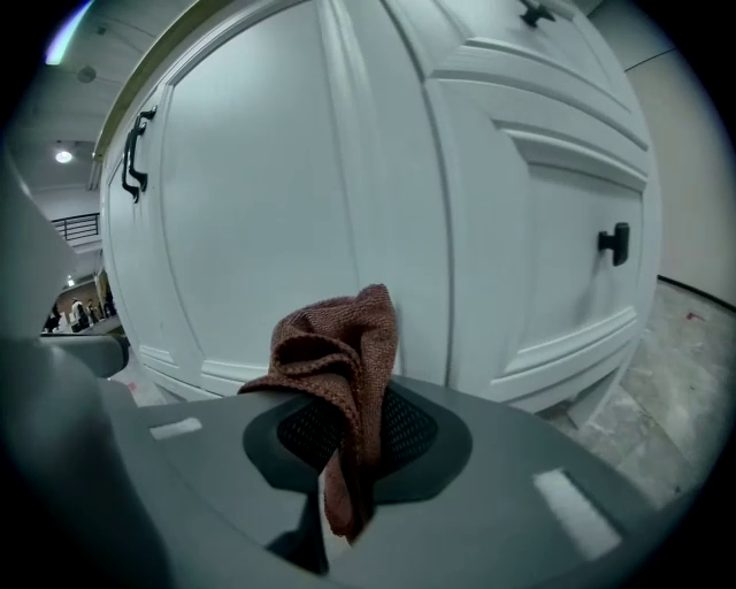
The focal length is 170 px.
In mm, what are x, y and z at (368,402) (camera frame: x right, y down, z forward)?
(0, 61, 85)

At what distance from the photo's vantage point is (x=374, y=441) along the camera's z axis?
3.22 inches

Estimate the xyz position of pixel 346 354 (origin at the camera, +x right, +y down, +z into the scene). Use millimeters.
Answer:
(-10, 32, 81)

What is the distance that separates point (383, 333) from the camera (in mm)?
87

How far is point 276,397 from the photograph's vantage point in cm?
6.0

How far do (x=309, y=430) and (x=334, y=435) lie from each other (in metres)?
0.027

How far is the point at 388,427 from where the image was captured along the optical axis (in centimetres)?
8.6

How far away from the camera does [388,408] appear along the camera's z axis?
87 mm

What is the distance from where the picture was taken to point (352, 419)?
0.243ft

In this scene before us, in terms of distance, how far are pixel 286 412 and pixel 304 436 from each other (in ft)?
0.064

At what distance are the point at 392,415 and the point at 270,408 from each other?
0.064 meters

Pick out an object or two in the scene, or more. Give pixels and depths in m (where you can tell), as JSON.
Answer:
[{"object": "door panel", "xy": [266, 220]}, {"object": "bunched cloth", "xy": [339, 358], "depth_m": 0.078}]

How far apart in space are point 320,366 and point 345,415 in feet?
0.088

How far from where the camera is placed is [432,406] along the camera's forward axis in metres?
0.062

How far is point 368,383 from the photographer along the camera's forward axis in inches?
3.26
